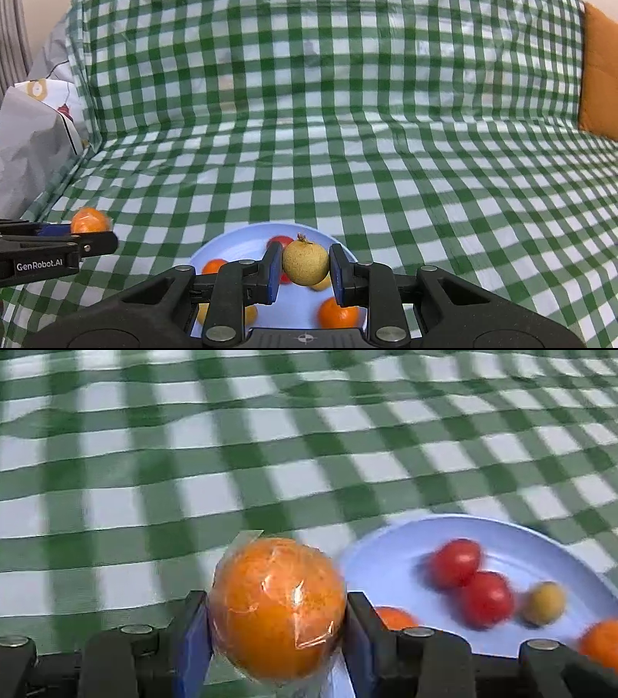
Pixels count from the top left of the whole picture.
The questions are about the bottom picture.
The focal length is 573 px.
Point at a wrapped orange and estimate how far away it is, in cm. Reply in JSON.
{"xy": [279, 607], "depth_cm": 13.0}
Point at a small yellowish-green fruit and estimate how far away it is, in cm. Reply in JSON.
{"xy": [543, 601], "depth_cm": 30.0}
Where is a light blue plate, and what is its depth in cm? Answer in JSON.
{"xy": [526, 546], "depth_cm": 33.7}
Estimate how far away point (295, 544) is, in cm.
14.7
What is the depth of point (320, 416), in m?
0.443
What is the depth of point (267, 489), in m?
0.376
